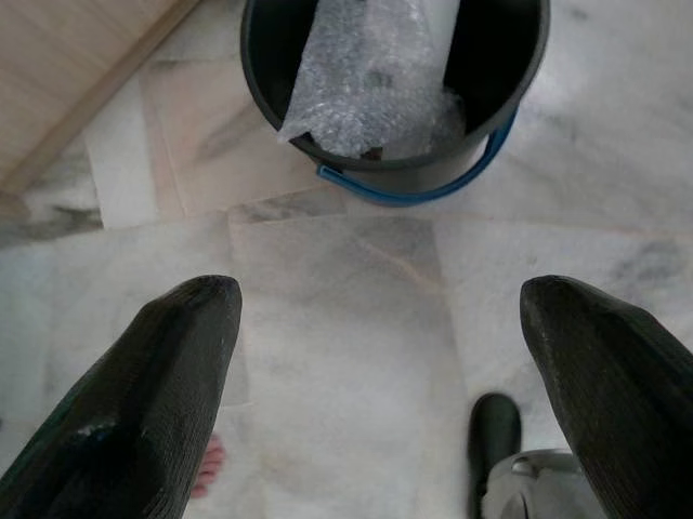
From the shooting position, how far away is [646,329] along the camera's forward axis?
0.068m

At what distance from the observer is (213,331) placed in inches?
3.26

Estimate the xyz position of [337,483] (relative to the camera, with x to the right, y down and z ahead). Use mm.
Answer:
(-22, 317, 601)

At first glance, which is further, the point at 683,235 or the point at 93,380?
the point at 683,235

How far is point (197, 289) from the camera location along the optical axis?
3.30 inches

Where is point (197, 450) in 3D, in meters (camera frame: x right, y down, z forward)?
(-0.028, 0.035, 0.077)

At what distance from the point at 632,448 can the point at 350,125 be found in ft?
1.225

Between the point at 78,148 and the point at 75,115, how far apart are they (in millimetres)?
84

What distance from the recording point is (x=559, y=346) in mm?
83

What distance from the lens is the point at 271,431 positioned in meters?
0.623

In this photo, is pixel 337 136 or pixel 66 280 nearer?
pixel 337 136

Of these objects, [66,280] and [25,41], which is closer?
[25,41]

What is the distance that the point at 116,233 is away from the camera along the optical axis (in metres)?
0.706

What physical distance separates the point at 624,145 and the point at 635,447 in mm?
679

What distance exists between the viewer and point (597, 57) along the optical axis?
2.062 feet

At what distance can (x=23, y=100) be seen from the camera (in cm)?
57.2

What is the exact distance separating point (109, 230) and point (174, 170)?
0.150 m
